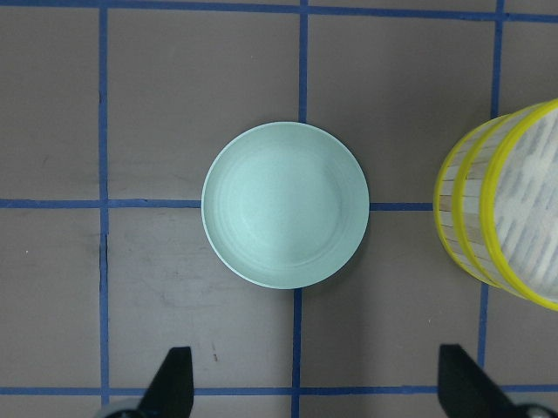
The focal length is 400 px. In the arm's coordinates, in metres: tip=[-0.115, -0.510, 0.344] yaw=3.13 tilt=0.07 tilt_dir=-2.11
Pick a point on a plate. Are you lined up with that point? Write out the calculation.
Plate: at (285, 206)
Spot straight below the gripper: (282, 242)
Offset right in the image ≈ 0.003 m
Offset up in the image ≈ 0.045 m
Image right, in the arm's axes = (cos(yaw), sin(yaw)) = (cos(3.13), sin(3.13)) = (-1.000, 0.012)
Image up, in the arm's axes = (-sin(yaw), cos(yaw)) = (-0.012, -1.000)
Move = offset right × image right + offset up × image up = 0.003 × (-1.000, 0.012) + 0.045 × (-0.012, -1.000) = (-0.004, -0.045) m
Target = tip + move = (-0.115, -0.510) + (-0.004, -0.045) = (-0.119, -0.555) m
Length of the move = √((-0.004)² + (-0.045)²) = 0.045 m
Lined up (within 0.02 m)? 0.045 ≥ 0.02, so no
